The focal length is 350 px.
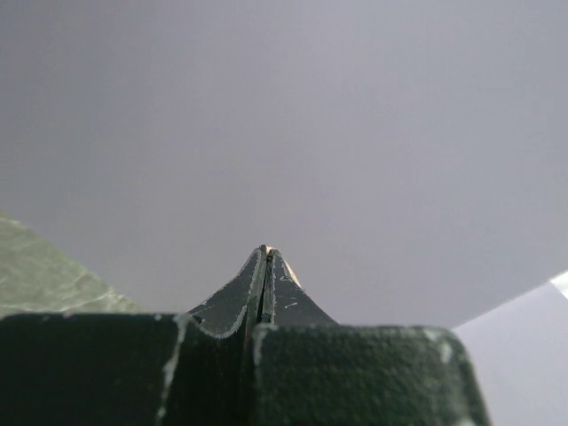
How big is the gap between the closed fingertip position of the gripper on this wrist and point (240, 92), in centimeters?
52.3

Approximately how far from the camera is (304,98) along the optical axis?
627 mm

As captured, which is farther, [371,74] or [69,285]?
[69,285]

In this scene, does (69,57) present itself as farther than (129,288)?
No

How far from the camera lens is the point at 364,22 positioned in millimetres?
568

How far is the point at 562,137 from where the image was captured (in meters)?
0.71

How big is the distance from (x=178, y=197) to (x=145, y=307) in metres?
0.33

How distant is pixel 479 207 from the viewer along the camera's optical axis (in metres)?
0.79

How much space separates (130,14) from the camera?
0.54 m

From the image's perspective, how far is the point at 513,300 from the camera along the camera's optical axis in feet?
3.17

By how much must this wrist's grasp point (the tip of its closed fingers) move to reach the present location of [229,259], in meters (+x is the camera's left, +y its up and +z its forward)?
(0.117, -0.085, 0.654)

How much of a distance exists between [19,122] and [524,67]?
90.8 centimetres

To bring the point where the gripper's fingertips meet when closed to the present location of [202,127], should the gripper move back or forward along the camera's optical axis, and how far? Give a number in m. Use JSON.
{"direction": "forward", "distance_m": 0.489}

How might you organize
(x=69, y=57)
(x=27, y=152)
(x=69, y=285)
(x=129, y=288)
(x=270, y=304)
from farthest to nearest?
(x=129, y=288) → (x=69, y=285) → (x=27, y=152) → (x=69, y=57) → (x=270, y=304)

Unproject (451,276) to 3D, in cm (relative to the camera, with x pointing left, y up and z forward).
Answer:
(-43.9, -15.9, 89.9)

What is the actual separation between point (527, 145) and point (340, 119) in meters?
0.41

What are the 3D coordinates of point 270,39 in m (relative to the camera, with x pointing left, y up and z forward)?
(0.021, 0.291, 0.571)

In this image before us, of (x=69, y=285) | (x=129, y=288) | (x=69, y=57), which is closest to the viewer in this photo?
(x=69, y=57)

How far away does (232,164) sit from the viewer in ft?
2.24

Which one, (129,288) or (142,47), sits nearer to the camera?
(142,47)

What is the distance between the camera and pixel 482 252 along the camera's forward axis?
865 mm

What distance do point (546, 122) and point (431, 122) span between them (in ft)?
0.79

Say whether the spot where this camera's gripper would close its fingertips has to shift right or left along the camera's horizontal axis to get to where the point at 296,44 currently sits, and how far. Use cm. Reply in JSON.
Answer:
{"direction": "right", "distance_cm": 3.0}

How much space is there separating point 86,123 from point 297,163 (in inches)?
15.47

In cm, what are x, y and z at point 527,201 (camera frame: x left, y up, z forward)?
(-56.4, 3.3, 79.2)

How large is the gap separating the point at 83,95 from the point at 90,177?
157mm

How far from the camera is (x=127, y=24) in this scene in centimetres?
54.2
